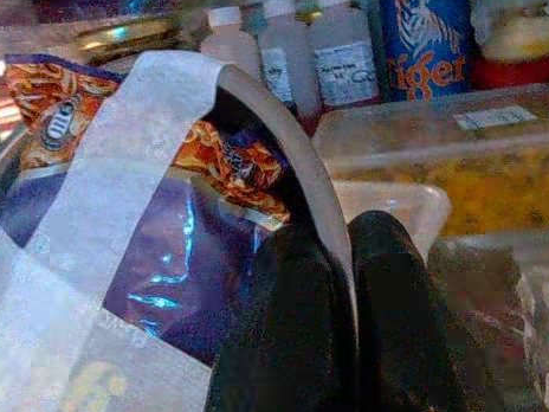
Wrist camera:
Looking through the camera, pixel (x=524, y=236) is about two hundred seventy-nine millimetres away.
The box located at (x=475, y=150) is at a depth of two hundred sixty-one millimetres.
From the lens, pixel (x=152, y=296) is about one hundred one millimetres away.
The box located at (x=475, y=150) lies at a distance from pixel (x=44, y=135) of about two hundred seventeen millimetres.
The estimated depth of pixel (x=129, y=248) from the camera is one hundred five millimetres.
